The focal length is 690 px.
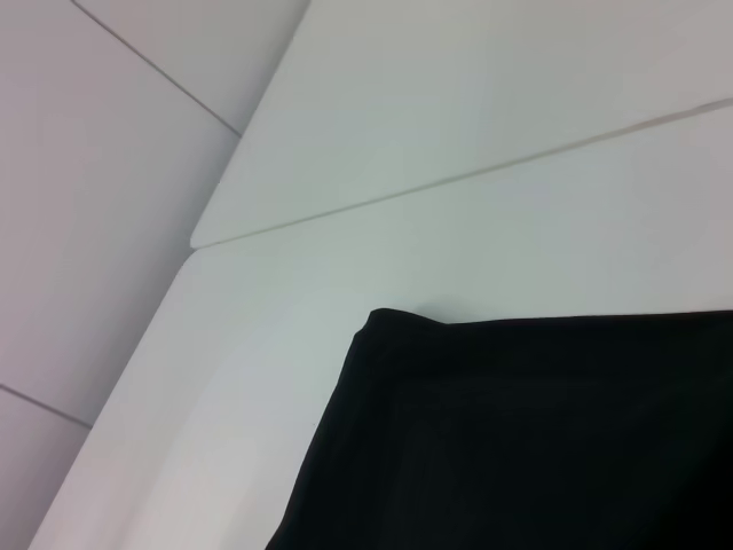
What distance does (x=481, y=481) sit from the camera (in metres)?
0.318

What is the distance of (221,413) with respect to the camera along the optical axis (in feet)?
1.736

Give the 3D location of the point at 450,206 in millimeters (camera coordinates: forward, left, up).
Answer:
(458, -51, 47)

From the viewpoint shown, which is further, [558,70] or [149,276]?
[149,276]

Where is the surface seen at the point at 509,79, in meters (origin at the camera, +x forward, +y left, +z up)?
(0.489, -0.095, 0.139)

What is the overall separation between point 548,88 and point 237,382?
310mm

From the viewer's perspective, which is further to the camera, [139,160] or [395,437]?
[139,160]

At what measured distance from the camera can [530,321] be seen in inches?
13.77

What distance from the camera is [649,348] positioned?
0.964ft

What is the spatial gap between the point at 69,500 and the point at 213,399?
212 mm

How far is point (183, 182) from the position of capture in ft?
2.754

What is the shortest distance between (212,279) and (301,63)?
0.311 meters

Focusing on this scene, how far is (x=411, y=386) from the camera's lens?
0.385 m

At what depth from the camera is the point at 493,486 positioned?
311 mm

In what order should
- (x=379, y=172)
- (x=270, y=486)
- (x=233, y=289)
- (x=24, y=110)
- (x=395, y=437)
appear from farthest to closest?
(x=24, y=110)
(x=233, y=289)
(x=379, y=172)
(x=270, y=486)
(x=395, y=437)

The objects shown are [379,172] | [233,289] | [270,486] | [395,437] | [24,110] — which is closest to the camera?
[395,437]

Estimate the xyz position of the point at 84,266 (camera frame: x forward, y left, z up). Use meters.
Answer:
(0.767, 0.317, 0.012)

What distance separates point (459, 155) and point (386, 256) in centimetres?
8.7

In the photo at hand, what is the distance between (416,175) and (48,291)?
0.452m

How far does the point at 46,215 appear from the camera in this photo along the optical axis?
742mm

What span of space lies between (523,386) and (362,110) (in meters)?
0.384

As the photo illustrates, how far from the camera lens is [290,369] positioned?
492 mm

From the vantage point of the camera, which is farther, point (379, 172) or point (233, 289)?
point (233, 289)
